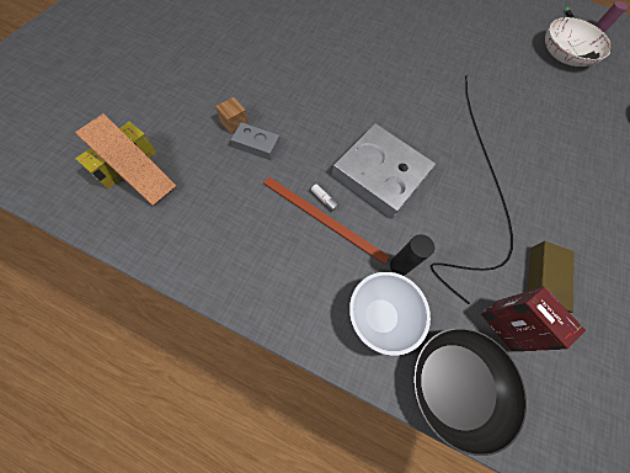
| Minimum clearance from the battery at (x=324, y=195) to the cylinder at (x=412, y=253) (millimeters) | 114 |
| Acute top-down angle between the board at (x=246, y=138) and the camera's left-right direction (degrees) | 20 |
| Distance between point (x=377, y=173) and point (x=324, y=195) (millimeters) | 91 |
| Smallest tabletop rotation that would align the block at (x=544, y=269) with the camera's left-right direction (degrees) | 70 |
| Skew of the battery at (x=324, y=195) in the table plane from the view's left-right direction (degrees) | 47 |
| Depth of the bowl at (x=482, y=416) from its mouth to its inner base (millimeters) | 27 |
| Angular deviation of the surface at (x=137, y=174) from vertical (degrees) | 59 |
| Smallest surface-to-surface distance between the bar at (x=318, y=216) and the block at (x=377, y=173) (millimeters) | 59 |
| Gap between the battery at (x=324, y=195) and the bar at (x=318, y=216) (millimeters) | 10 |
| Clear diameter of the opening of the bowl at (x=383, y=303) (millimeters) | 93 |
